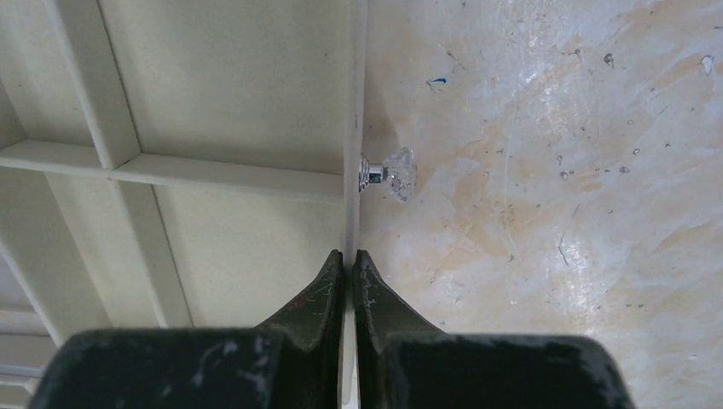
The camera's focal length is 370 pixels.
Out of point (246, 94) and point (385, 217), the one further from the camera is point (385, 217).
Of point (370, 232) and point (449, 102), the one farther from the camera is point (370, 232).
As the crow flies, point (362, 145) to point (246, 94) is 4.5 cm.
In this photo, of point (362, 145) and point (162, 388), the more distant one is point (362, 145).
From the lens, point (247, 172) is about 13.7 cm away.
